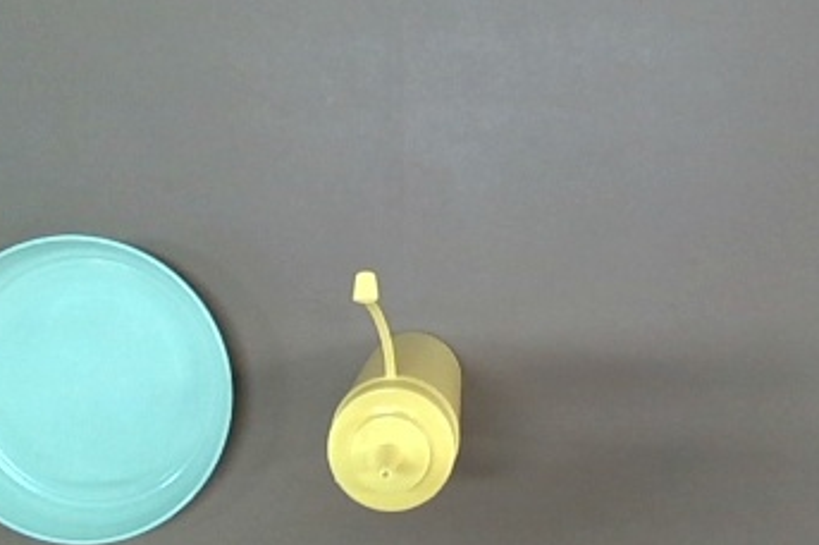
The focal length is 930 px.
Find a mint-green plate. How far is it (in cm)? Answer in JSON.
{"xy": [77, 381], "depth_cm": 59.6}
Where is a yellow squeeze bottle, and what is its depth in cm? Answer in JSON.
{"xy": [395, 424], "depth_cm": 43.4}
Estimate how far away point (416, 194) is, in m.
0.60
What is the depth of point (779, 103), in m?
0.59
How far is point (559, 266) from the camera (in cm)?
60.0
